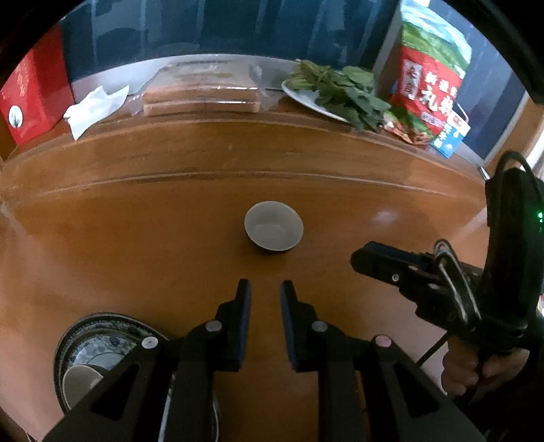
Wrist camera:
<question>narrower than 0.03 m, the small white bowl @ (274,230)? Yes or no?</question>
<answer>no</answer>
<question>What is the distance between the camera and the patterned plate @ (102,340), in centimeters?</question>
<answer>12.6</answer>
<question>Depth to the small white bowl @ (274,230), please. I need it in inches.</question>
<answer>8.4</answer>
